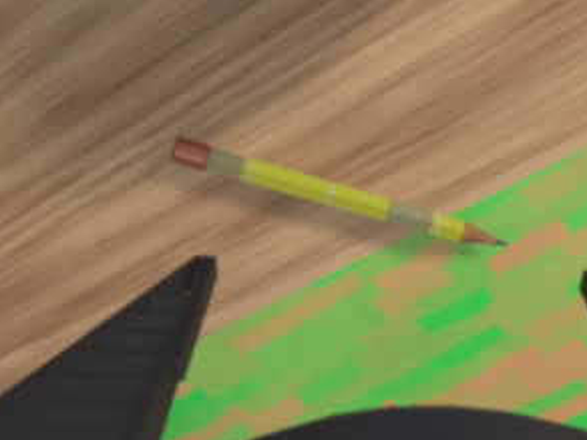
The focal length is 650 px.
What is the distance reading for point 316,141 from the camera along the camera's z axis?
7.98 inches

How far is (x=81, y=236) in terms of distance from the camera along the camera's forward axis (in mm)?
229

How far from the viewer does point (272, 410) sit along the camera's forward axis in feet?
0.90

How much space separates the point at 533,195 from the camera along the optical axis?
0.21 metres

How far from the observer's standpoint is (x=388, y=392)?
0.867ft

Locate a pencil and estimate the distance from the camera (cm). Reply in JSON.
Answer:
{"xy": [324, 191], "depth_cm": 20.4}
